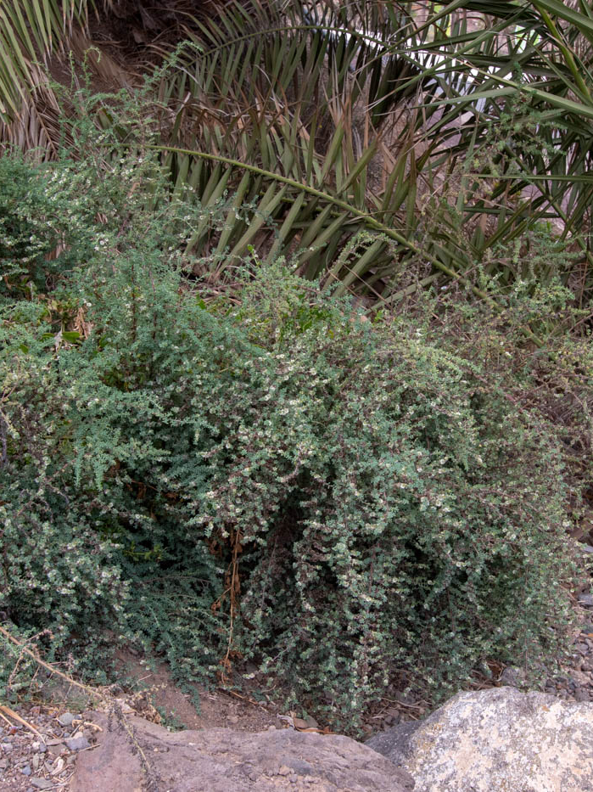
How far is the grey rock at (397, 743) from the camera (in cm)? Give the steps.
Edges: (421, 720), (392, 762)
Real size ≈ 13.2 cm
Apparent size = √((421 − 392)² + (762 − 720)²) = 51 px
Focal length ≈ 850 px
Depth = focal length × real size ÷ apparent size = 850 × 13.2 ÷ 51 = 220.0 cm
